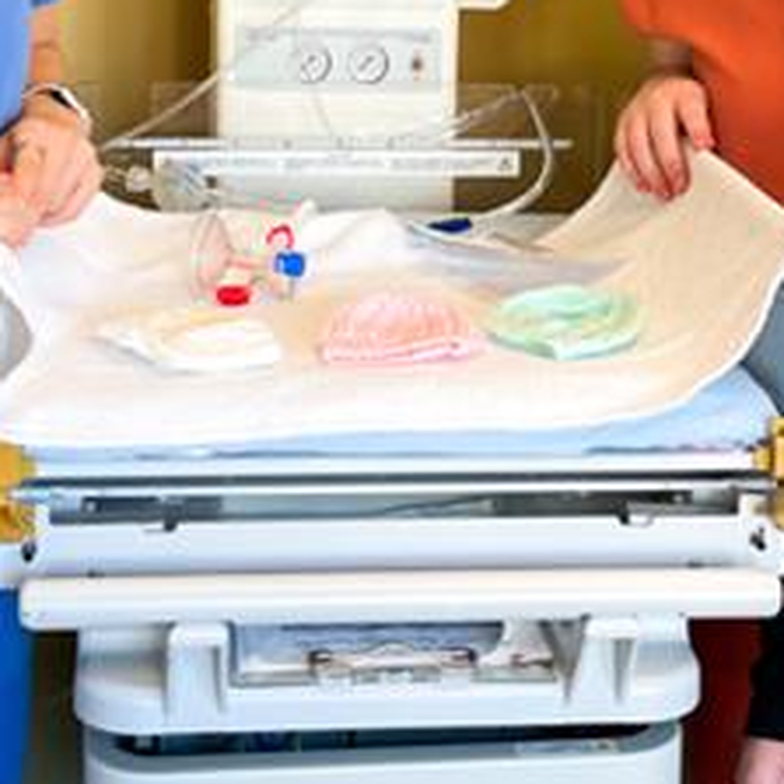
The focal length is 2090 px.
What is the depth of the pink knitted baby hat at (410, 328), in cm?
140.0
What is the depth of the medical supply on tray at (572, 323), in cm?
143.0
